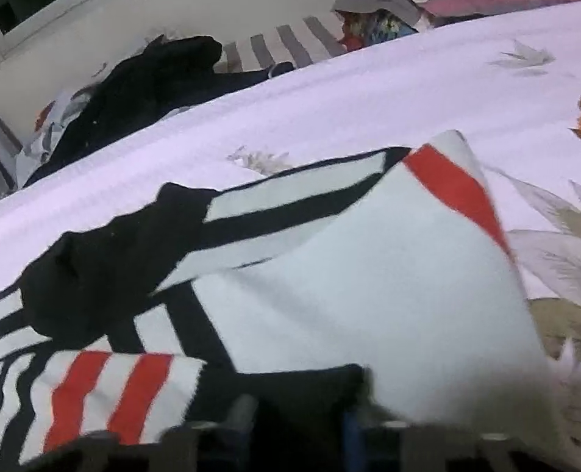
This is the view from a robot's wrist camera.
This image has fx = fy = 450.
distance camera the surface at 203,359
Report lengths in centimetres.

19.2 cm or so.

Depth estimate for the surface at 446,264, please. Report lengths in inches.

The camera is 6.9 in from the surface at 446,264.

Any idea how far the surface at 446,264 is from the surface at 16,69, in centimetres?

I'd say 197.9 cm.

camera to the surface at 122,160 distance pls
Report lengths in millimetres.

Somewhere near 393 mm.

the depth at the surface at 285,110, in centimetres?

It's roughly 35.7 cm from the lens.

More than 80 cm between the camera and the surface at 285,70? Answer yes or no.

yes

